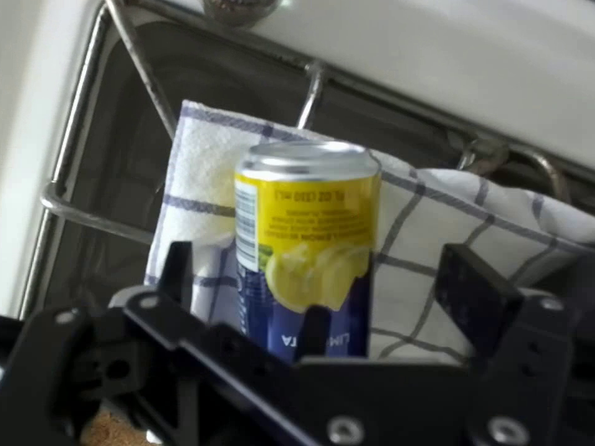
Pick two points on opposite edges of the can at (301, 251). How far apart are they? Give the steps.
Actual size: about 5.5 cm
Opposite edges: (236, 251), (372, 251)
Size in pixels = 372 - 236 = 136 px
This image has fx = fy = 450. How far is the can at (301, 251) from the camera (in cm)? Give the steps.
Depth = focal length * actual size / size in pixels = 450 * 5.5 / 136 = 18.2 cm
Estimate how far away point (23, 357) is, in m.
0.093
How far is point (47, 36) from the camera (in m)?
0.227
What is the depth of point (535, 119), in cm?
24.6
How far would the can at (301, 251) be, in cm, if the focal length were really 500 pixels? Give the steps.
Depth = focal length * actual size / size in pixels = 500 * 5.5 / 136 = 20.2 cm
